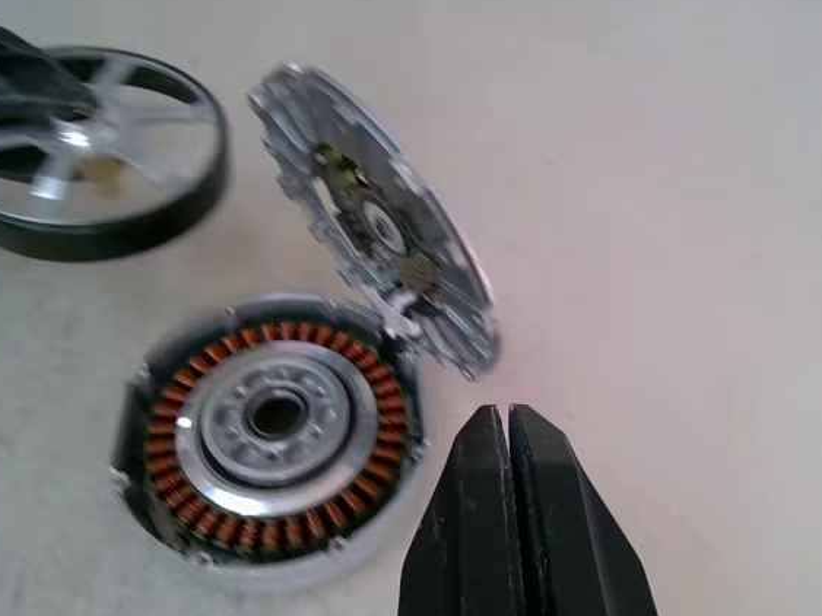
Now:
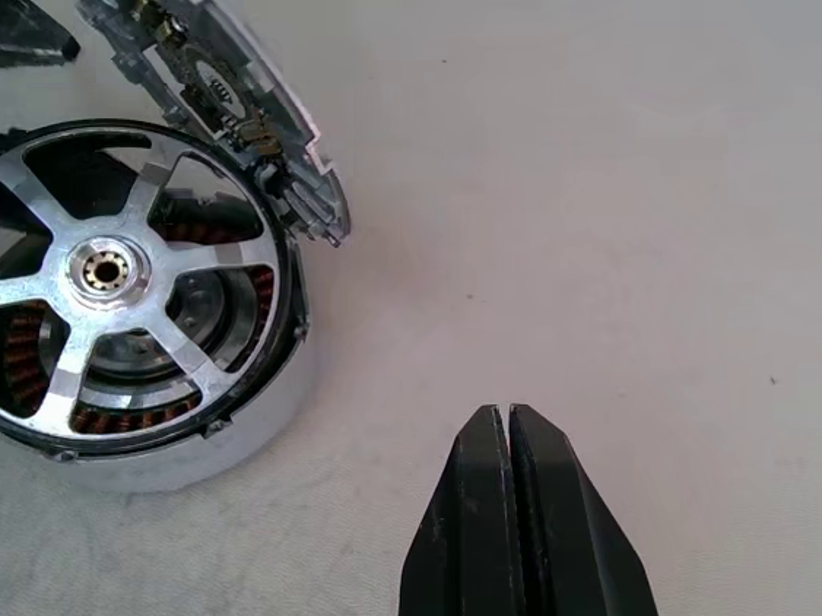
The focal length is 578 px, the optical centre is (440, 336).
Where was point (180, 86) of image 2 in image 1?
[333, 217]
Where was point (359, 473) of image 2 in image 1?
hidden
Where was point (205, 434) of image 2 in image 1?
[325, 549]
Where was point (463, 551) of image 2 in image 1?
on the gripper
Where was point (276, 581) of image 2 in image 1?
out of view
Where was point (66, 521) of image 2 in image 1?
[181, 612]
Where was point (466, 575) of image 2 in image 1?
on the gripper
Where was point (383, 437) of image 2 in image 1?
hidden
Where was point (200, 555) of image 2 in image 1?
out of view
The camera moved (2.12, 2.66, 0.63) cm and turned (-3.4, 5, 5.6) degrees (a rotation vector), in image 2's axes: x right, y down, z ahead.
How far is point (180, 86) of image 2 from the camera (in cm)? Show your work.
In image 1: (333, 217)
Lens distortion: small
Corrected for the turn = (333, 217) rotated by (3.4, -5, -5.6) degrees = (265, 192)
Shift in y = 192 - 86 = 106 px
Pixels from centre = 192 - 336 = -144 px
Depth = (focal length × move down - pixels from centre × move ahead) / shift = (578 × 2.66 - (-144) × 0.63) / 106 = (1537.48 - (-90.72)) / 106 = 1628.2 / 106 = 15.4 cm
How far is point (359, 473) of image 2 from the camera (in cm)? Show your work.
In image 1: hidden, so can't triangulate
Estimated depth ≈ 16.6 cm
